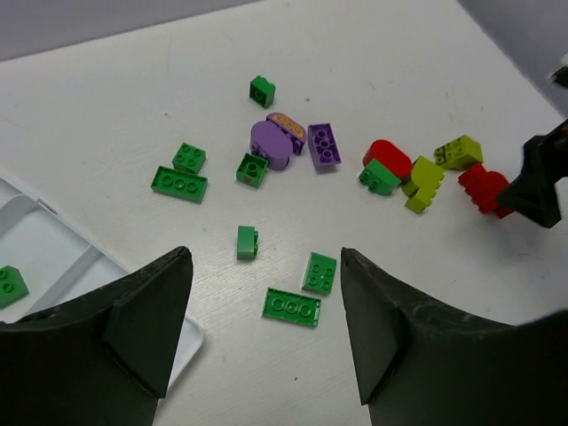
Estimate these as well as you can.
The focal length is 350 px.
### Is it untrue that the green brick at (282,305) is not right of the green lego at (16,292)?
yes

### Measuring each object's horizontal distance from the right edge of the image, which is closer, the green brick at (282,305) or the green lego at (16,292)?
the green brick

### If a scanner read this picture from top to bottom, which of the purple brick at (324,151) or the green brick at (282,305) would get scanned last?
the green brick

